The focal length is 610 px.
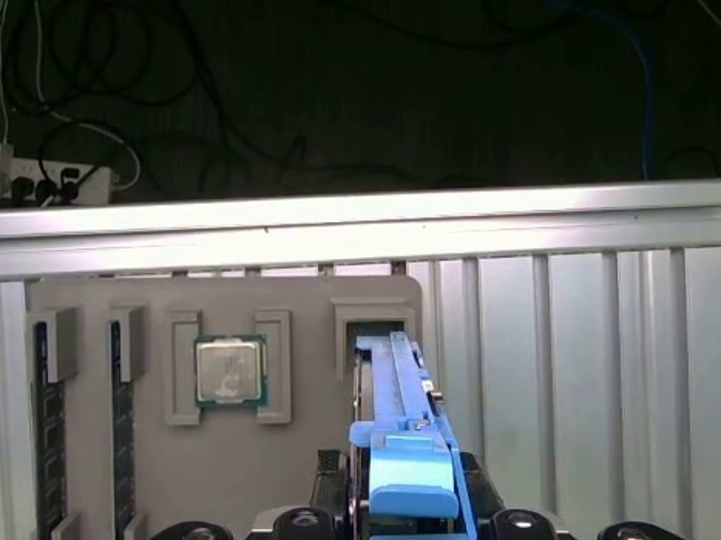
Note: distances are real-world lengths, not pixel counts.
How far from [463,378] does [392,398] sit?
0.560ft

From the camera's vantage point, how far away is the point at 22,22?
111.3 centimetres

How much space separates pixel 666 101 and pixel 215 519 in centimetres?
118.0

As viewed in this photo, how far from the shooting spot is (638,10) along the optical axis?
1157 millimetres

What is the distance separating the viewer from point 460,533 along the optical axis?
122 mm

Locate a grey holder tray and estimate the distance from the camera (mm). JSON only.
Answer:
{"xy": [298, 483], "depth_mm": 331}

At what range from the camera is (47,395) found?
0.308 metres

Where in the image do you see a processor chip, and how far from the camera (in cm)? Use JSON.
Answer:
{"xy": [230, 371], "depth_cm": 31.6}

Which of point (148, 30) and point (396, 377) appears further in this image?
point (148, 30)

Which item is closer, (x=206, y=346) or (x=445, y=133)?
(x=206, y=346)

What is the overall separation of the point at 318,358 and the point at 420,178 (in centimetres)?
87.6

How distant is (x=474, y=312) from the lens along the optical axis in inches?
13.32

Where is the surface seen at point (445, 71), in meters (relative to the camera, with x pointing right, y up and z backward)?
(0.162, 0.380, -1.150)

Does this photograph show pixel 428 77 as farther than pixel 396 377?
Yes

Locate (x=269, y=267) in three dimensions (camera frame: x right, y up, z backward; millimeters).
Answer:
(-50, 1, -334)

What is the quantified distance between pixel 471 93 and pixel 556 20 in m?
0.220

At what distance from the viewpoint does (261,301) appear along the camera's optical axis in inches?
12.75

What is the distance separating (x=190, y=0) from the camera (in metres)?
1.118

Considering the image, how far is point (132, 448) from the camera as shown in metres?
0.325

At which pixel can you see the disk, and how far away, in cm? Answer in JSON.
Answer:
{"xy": [414, 483], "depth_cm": 12.5}
